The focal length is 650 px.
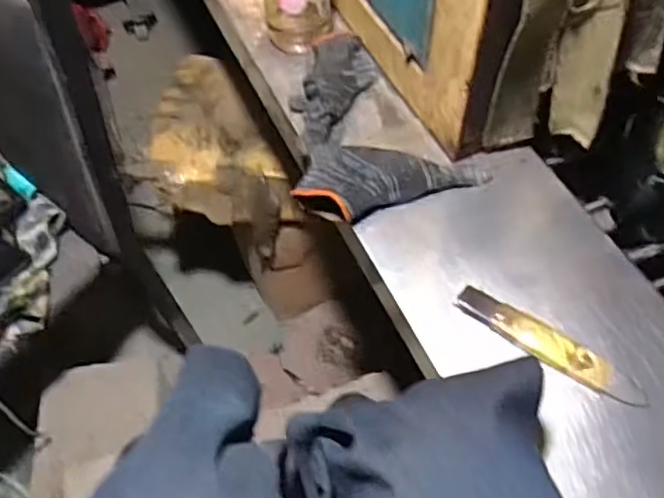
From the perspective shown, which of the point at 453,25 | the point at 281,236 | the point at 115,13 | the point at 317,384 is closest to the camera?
the point at 453,25

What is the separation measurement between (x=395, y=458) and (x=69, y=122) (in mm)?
579

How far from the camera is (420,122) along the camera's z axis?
0.684 meters

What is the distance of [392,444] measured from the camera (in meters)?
0.392

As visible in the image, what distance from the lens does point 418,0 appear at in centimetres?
59.4

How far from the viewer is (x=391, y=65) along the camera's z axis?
2.297 ft

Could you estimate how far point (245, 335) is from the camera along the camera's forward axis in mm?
1346

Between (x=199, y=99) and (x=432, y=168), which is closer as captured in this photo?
(x=432, y=168)

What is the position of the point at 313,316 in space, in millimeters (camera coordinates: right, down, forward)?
(-41, 144, 1370)

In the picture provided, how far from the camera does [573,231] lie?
0.614 metres

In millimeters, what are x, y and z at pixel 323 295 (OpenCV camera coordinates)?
(-16, 88, 1229)

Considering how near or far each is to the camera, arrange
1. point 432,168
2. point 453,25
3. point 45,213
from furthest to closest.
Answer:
point 45,213
point 432,168
point 453,25

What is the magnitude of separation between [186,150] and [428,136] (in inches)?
19.28

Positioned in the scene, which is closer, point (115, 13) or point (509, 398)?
point (509, 398)

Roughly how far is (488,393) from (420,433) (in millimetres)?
51

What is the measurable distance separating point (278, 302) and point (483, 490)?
2.988 ft

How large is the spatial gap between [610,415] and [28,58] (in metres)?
0.684

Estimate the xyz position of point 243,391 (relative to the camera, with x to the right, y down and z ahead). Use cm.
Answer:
(-7.2, 11.5, 52.1)

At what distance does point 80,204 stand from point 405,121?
18.75 inches

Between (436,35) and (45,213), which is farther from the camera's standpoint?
(45,213)

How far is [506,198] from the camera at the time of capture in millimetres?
639

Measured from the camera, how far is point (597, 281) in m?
0.587

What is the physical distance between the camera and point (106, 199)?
876 millimetres
